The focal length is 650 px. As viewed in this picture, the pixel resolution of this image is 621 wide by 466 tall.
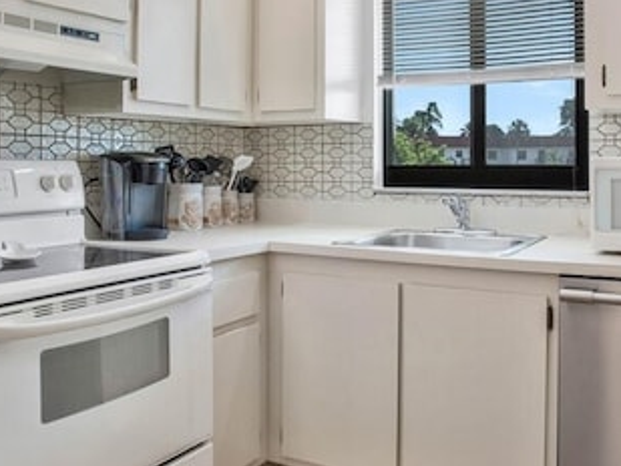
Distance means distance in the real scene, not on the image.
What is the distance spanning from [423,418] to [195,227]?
119 centimetres

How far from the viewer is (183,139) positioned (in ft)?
9.68

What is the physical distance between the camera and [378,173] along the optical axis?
2950 millimetres

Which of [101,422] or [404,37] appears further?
[404,37]

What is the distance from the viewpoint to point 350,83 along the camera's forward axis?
2.80 m

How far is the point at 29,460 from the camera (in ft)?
5.18

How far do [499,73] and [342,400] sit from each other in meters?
1.44

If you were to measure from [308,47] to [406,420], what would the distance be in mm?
1526

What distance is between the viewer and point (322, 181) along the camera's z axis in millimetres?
3039

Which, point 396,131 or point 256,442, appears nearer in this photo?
point 256,442

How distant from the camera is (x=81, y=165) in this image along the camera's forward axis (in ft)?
8.25

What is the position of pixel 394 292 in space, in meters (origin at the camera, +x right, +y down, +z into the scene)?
(0.28, 0.19, 2.15)

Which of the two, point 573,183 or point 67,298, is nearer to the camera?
point 67,298

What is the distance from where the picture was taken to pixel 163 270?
189 centimetres

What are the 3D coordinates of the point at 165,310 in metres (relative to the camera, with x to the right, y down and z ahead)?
(-0.39, 0.21, 1.91)

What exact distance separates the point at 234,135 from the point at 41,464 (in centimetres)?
190

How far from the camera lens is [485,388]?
79.0 inches

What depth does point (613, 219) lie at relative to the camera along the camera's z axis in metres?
1.91

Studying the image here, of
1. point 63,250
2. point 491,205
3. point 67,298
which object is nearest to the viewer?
point 67,298

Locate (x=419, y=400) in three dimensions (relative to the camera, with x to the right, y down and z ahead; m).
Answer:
(0.36, 0.54, 2.14)

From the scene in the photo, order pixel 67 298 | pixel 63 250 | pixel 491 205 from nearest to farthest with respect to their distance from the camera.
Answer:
1. pixel 67 298
2. pixel 63 250
3. pixel 491 205

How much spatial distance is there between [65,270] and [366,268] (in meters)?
0.92

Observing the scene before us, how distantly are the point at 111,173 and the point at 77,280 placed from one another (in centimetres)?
79
